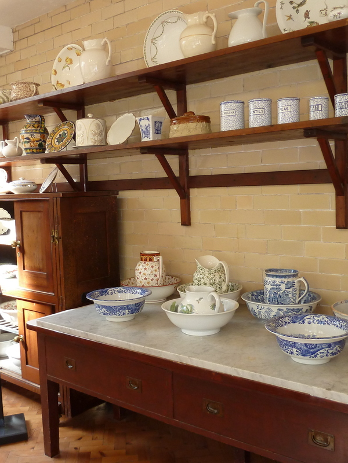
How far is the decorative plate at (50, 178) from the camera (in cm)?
301.6
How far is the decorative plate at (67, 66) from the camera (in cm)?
285.4
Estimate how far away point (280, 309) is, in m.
2.016
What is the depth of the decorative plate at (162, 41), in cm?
249.8
